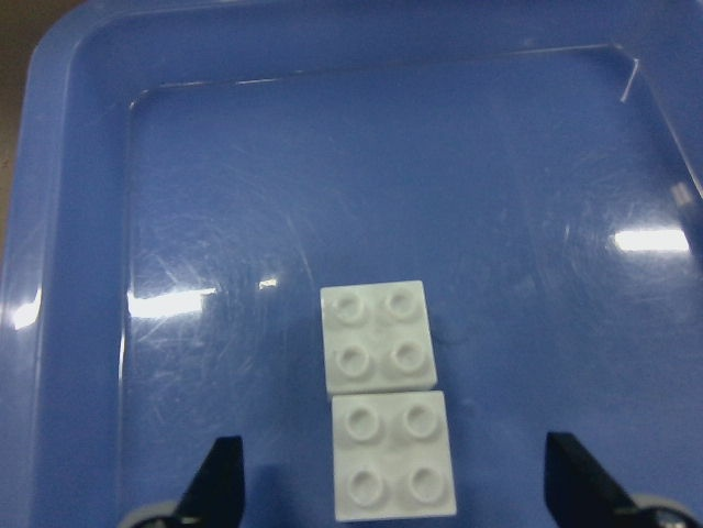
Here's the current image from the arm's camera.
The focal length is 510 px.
Is the surface at (411,102) or the surface at (402,448) the nearer one?
Answer:
the surface at (402,448)
Relative to the camera, is the surface at (202,396) nearer than the surface at (606,58)? (yes/no)
Answer:
yes
Work out how far the surface at (411,102) is from the surface at (402,448).
Answer:
5.5 inches
Not the pixel distance, the real one: how far is the surface at (606,58) from the surface at (202,396)?
Answer:
8.5 inches
